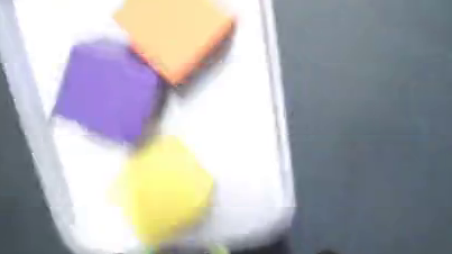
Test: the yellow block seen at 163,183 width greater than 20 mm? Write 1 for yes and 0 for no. 1
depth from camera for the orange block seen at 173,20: about 116 mm
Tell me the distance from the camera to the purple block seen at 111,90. about 121 mm
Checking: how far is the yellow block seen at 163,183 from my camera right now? about 138 mm
